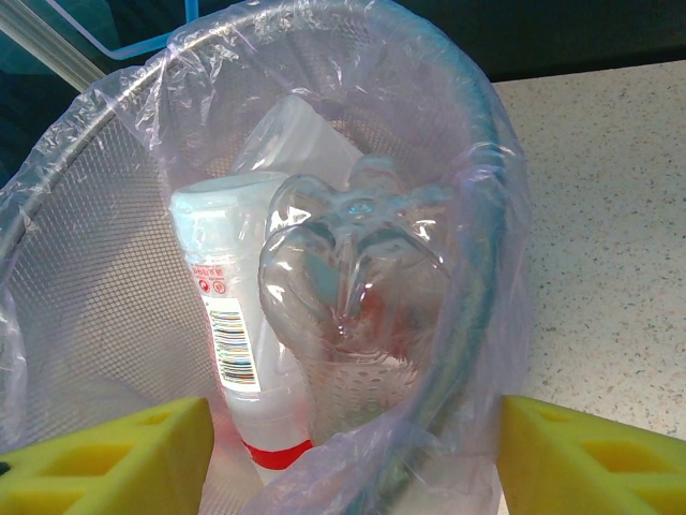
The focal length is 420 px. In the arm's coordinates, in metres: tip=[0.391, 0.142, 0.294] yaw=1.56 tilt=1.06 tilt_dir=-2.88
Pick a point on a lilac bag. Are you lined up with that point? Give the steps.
Lilac bag: pixel (97, 138)
Spot straight below the gripper: (512, 482)
Gap right in the image ≈ -0.160 m
Gap up in the image ≈ 0.165 m
Image right, in the arm's axes = (cos(yaw), sin(yaw)) = (cos(1.56), sin(1.56)) = (0.011, 1.000)
Image up, in the arm's axes = (-sin(yaw), cos(yaw)) = (-1.000, 0.011)
Move = gap right × image right + gap up × image up = -0.160 × (0.011, 1.000) + 0.165 × (-1.000, 0.011) = (-0.167, -0.158) m
Target = tip + move = (0.391, 0.142) + (-0.167, -0.158) = (0.224, -0.016) m
Distance to move = √((-0.167)² + (-0.158)²) = 0.230 m
Lined up (within 0.02 m)? 0.230 ≥ 0.02, so no
